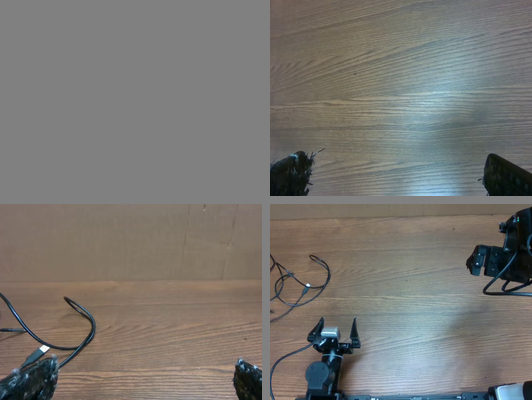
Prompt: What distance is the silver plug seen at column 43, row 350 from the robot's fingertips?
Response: 29.9 centimetres

